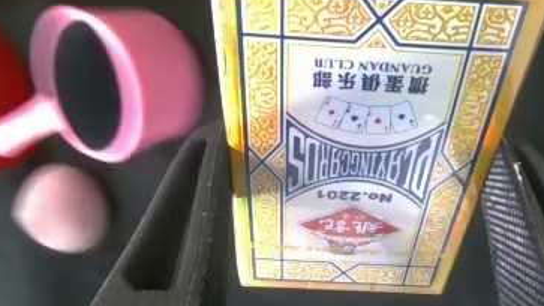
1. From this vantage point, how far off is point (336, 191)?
Maybe 5.0 inches.
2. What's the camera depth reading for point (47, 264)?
Somewhere near 19.9 inches.
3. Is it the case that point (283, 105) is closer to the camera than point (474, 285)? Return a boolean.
true
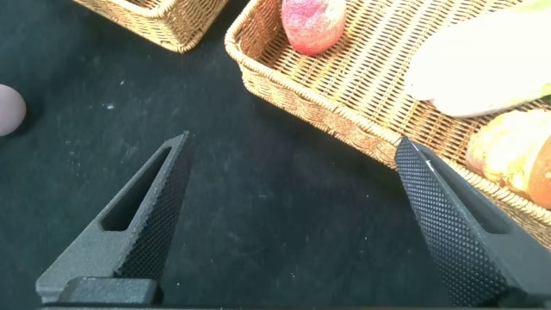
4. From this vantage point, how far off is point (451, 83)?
Maybe 8.9 inches.
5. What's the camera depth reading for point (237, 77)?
Somewhere near 13.3 inches.
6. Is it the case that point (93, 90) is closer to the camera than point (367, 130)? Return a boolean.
false
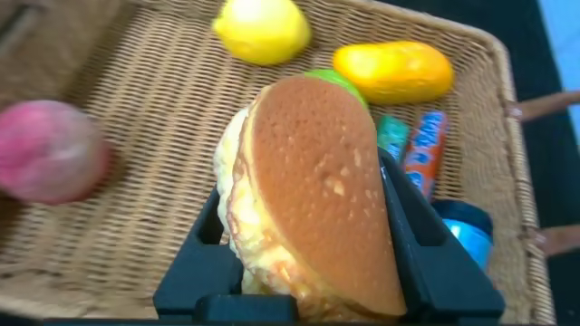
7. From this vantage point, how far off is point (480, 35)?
Maybe 11.3 inches.
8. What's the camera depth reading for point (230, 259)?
Somewhere near 3.1 inches.
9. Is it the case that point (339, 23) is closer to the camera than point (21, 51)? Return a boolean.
false
